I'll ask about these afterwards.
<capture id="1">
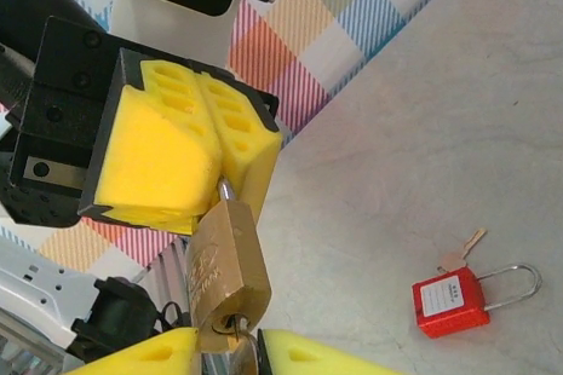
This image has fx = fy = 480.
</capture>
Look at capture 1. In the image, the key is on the right.
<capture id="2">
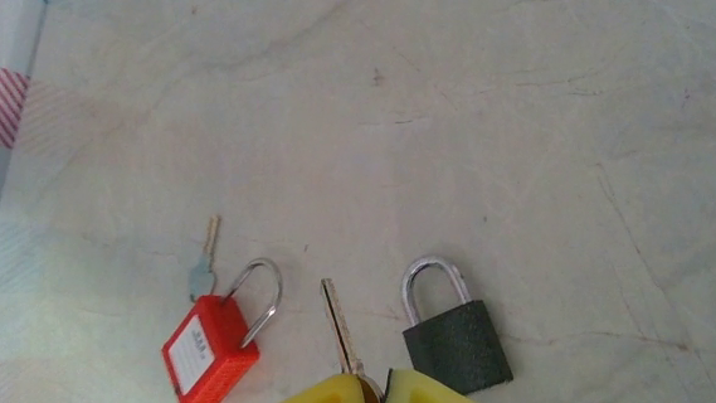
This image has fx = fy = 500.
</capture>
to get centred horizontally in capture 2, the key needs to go right.
